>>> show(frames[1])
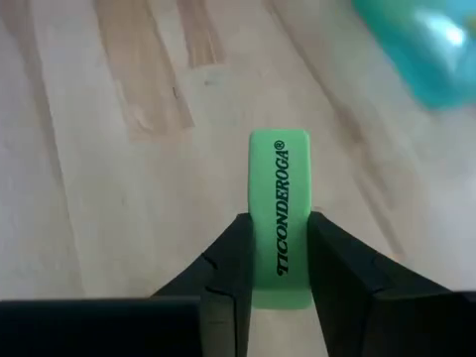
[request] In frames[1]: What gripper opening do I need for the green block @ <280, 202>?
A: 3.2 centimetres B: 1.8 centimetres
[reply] B: 1.8 centimetres
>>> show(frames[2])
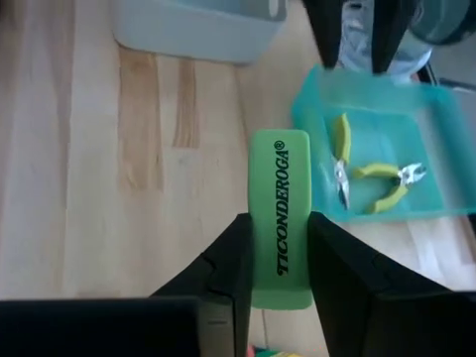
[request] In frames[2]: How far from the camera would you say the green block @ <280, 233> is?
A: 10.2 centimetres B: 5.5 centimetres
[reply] A: 10.2 centimetres
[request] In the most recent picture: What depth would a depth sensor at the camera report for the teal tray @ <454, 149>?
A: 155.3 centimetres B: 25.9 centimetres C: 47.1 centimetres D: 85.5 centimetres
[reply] C: 47.1 centimetres
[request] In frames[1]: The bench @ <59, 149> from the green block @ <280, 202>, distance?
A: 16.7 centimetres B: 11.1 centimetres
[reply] A: 16.7 centimetres
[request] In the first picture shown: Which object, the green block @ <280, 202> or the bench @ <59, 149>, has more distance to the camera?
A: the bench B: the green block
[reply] A: the bench
